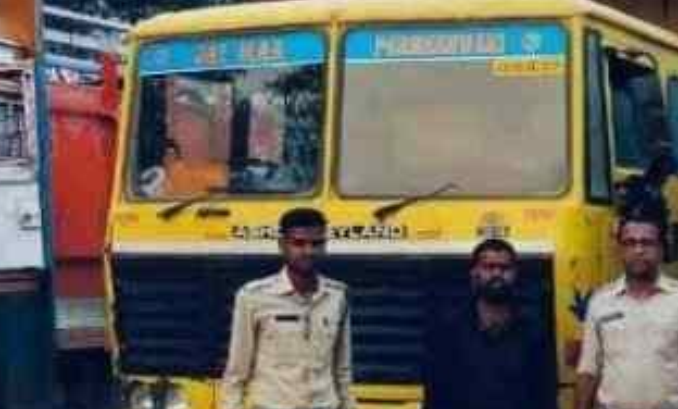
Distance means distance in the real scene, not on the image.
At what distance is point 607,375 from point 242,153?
6.18ft

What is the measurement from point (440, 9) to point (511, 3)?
0.96 feet

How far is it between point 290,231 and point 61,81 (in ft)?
14.1

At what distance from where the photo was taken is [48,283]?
9.92m

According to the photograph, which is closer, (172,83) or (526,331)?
(526,331)

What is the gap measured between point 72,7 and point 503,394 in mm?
14389

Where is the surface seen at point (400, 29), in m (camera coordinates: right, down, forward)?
(0.25, -0.70, 7.31)

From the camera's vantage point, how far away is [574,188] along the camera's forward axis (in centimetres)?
692

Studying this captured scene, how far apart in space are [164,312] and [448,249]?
1274 millimetres

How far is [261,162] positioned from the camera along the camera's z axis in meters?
7.45

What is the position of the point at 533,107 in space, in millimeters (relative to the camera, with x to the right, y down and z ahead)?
(765, -383, 7076)

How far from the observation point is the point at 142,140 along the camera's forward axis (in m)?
7.71

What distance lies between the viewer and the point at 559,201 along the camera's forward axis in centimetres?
689

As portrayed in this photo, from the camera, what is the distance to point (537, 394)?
21.5 ft

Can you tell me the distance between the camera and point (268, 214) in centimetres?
726

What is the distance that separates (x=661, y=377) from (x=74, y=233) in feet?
15.2

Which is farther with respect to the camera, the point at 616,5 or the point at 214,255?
the point at 616,5

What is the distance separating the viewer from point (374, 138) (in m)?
7.27

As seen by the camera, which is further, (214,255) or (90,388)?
(90,388)

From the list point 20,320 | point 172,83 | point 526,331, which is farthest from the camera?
point 20,320

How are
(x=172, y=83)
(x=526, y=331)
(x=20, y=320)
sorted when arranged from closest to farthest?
(x=526, y=331)
(x=172, y=83)
(x=20, y=320)

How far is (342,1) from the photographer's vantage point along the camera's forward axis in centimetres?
748

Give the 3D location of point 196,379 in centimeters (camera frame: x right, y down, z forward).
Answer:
(-57, 71, 734)
